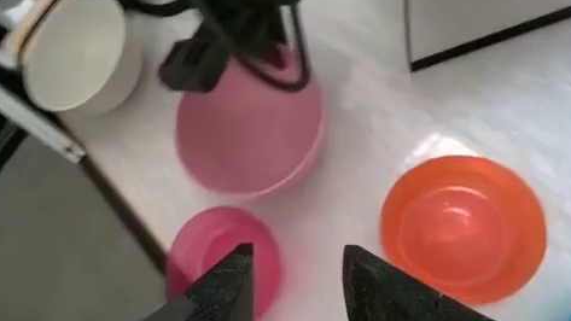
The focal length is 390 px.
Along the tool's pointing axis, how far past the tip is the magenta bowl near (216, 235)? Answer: Approximately 0.283 metres.
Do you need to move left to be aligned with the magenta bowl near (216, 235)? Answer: Yes.
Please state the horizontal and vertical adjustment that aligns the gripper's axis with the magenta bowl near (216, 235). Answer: Left 0.061 metres, down 0.136 metres.
